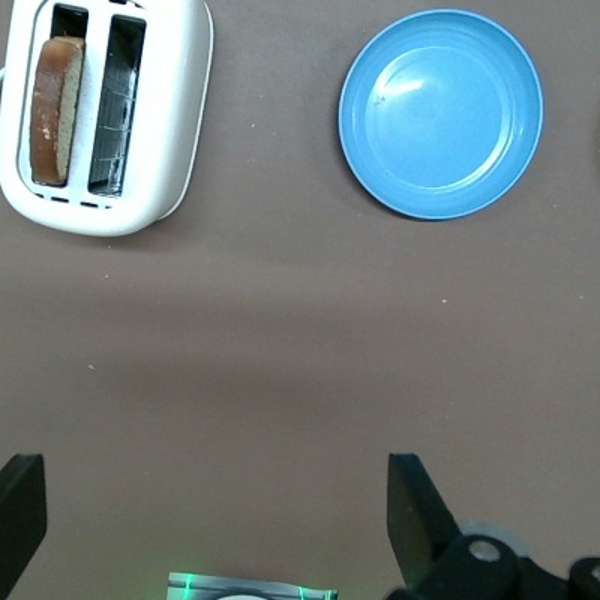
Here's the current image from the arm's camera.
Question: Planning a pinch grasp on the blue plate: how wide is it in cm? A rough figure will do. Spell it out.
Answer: Twenty centimetres

